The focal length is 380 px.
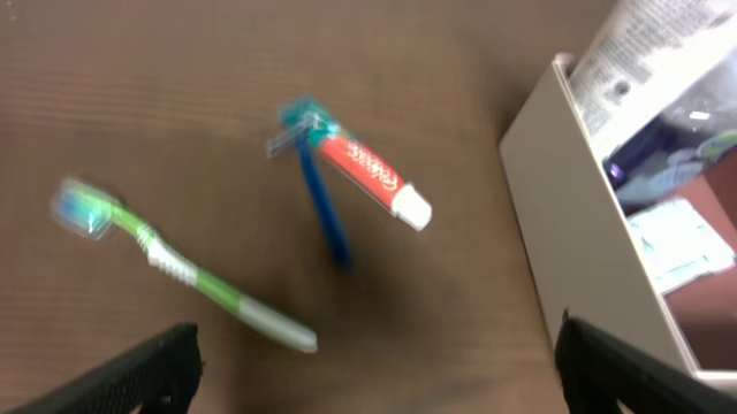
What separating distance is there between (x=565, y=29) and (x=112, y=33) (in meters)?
0.472

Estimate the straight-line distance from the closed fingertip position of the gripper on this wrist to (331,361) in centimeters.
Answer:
13.8

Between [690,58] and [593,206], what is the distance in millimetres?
83

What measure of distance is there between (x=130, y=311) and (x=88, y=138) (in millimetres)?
144

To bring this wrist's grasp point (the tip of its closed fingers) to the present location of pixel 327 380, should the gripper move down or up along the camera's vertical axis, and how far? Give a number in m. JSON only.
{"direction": "down", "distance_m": 0.065}

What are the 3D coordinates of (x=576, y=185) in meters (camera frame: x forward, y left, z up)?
(0.215, -0.118, 0.013)

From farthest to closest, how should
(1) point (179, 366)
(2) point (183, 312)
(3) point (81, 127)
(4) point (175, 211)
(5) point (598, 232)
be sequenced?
(3) point (81, 127) → (4) point (175, 211) → (2) point (183, 312) → (5) point (598, 232) → (1) point (179, 366)

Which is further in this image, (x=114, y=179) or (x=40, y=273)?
(x=114, y=179)

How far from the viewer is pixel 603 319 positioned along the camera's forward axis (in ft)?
0.620

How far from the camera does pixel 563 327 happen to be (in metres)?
0.093

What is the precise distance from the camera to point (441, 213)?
0.279m

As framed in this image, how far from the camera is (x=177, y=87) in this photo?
1.025 feet

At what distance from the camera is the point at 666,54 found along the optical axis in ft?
0.603

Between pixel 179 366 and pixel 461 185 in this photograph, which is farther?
pixel 461 185

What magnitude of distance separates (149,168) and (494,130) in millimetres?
280

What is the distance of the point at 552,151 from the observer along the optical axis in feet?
0.789

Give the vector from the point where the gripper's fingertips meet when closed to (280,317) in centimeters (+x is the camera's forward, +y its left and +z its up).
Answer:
(12.8, 5.3, -3.2)

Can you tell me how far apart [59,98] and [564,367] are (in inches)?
14.89

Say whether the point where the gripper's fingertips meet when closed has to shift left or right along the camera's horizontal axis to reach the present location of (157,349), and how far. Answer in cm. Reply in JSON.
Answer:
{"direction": "left", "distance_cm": 4.4}

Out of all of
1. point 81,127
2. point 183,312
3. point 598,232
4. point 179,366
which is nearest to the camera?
point 179,366

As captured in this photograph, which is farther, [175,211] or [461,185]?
[461,185]

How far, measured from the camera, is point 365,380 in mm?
216

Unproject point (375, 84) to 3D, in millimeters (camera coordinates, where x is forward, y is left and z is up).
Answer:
(342, -4, 113)

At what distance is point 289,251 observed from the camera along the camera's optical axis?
25.0 cm

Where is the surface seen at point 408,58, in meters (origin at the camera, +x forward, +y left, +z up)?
(0.367, -0.036, 0.148)

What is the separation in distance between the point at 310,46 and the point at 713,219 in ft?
1.252

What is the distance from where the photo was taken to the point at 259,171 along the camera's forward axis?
0.279m
